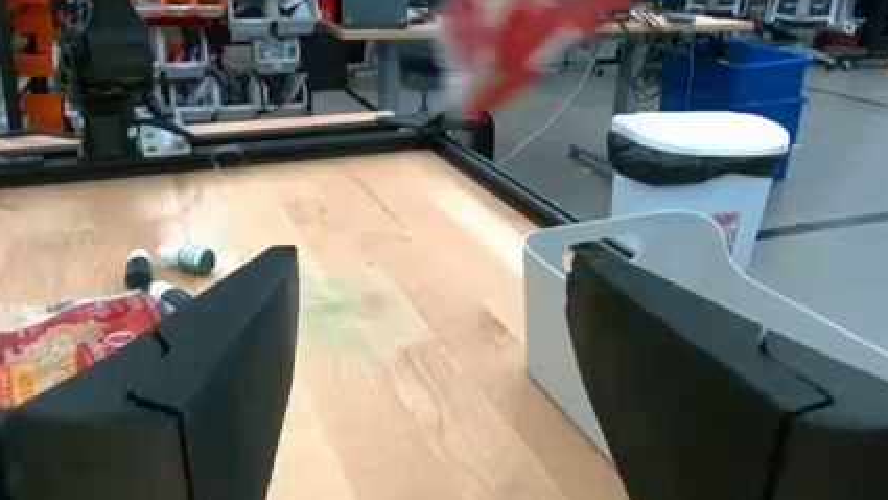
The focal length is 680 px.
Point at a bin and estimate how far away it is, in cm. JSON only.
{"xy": [692, 160], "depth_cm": 162.3}
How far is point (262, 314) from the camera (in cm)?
8.3
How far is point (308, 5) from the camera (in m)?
2.225
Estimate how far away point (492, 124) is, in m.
0.832
